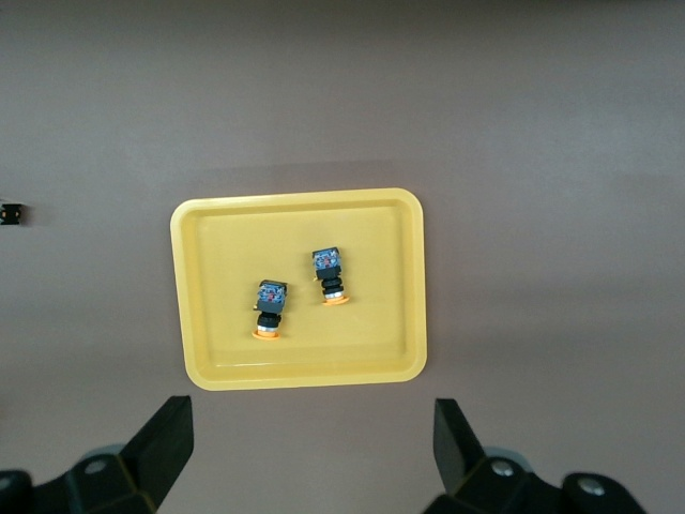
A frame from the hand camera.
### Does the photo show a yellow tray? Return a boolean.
true

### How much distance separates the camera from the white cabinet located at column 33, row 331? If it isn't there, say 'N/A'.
N/A

